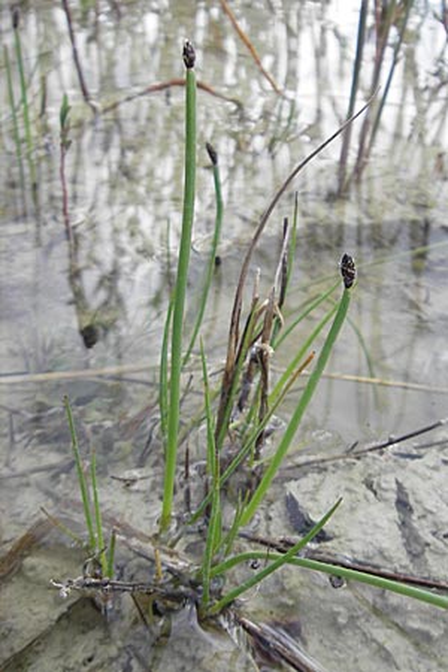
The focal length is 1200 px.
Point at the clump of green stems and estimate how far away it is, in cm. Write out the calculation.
Position in the image: (91, 504)
Edges: (66, 397), (108, 577)
Apparent size = √((108 − 66)² + (577 − 397)²) = 185 px
Actual size ≈ 4.6 cm
Distance from the camera = focal length × actual size ÷ apparent size = 1200 × 4.6 ÷ 185 = 29.8 cm
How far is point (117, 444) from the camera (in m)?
0.33
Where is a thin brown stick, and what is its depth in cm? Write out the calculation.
Position in the image: (247, 268)
Edges: (217, 435), (375, 91)
Apparent size = √((375 − 217)² + (435 − 91)²) = 379 px
Actual size ≈ 9.3 cm
Distance from the camera = focal length × actual size ÷ apparent size = 1200 × 9.3 ÷ 379 = 29.4 cm
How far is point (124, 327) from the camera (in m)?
0.38
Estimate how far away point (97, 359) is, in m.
0.37
